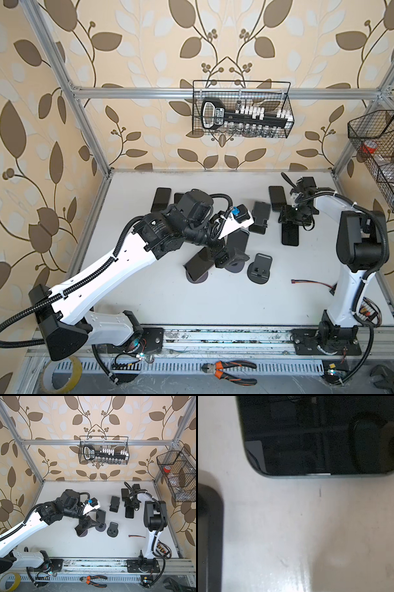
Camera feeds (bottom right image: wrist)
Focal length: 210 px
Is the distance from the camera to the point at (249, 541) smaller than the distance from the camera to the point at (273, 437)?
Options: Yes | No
No
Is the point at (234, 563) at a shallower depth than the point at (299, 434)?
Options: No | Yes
No
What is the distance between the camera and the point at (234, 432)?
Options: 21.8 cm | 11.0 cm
11.0 cm
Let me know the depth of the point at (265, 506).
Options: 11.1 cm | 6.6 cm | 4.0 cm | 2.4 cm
11.1 cm
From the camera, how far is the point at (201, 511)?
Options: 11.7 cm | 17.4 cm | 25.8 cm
11.7 cm
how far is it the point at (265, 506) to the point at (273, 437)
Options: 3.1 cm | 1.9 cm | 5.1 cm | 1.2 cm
3.1 cm
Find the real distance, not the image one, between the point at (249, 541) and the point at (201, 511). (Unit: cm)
2.4 cm
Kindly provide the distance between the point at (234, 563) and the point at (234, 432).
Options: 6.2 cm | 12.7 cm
6.2 cm
